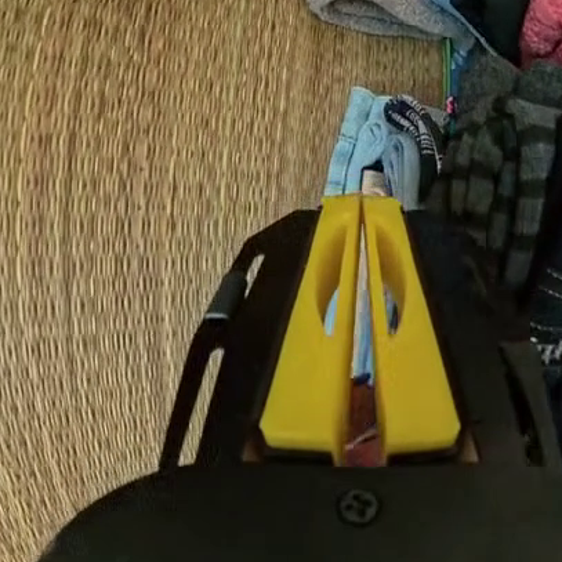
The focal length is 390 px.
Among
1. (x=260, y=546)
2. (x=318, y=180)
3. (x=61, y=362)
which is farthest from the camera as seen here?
(x=318, y=180)

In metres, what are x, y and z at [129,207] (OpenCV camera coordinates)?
(-0.083, -0.037, 0.202)

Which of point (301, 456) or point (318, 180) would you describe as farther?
point (318, 180)

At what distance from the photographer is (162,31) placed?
18.6 cm

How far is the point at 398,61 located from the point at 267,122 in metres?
0.163

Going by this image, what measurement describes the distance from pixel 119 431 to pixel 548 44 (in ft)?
1.194

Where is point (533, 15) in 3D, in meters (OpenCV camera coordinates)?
(0.154, -0.164, 0.167)

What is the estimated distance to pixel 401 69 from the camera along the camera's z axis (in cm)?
30.5

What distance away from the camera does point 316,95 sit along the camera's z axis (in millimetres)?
254

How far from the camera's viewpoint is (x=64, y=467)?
20.5cm

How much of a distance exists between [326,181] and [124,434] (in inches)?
8.60

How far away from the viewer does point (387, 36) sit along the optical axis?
0.945ft

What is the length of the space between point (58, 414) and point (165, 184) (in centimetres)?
14.3

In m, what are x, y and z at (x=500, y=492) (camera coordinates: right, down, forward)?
(0.031, 0.034, 0.049)

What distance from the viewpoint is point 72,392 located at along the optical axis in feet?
0.664

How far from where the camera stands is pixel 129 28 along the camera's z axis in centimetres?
17.6

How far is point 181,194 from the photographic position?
0.708 ft

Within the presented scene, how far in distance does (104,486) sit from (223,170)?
21.2 centimetres

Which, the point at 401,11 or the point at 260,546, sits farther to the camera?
the point at 401,11

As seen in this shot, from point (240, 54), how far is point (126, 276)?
0.485ft

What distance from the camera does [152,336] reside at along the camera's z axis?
0.223 m

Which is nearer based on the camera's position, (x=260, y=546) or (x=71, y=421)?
(x=260, y=546)

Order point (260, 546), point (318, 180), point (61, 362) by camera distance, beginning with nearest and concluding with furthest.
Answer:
point (260, 546) < point (61, 362) < point (318, 180)
